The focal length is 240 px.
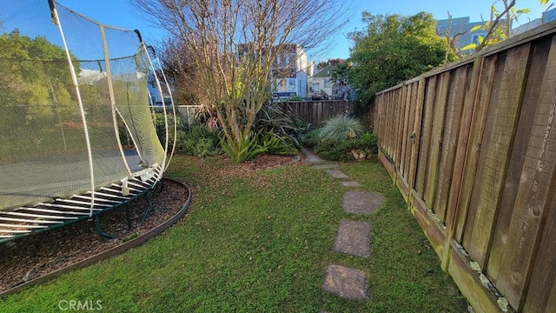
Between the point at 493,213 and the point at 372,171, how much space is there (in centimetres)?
346

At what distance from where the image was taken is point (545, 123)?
1034 mm

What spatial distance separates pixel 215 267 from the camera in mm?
2102

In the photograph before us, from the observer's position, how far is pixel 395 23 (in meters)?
11.0

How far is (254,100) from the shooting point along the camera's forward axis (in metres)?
5.61

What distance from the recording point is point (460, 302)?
1.62m

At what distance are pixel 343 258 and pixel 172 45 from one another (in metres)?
10.6

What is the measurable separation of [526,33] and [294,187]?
10.6 ft

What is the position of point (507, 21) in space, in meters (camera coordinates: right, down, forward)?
(3.97, -2.33, 4.15)

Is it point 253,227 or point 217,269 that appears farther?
point 253,227

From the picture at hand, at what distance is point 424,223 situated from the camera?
2.41m

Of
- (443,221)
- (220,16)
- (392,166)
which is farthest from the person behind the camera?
(220,16)

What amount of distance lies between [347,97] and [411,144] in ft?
28.8

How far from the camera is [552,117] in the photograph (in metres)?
0.99

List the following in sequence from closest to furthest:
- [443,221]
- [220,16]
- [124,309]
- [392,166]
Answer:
1. [124,309]
2. [443,221]
3. [392,166]
4. [220,16]

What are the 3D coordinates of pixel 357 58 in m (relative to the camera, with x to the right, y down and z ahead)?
(2.69, -3.31, 8.15)

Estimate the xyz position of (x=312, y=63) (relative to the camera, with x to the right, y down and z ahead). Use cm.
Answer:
(101, -274, 706)

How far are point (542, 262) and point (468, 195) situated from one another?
2.15 ft

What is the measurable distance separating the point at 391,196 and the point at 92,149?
3758 mm

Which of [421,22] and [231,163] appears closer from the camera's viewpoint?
[231,163]

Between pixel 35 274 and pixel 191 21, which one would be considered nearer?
pixel 35 274

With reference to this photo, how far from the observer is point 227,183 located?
14.1 feet

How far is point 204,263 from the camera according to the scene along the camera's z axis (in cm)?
216
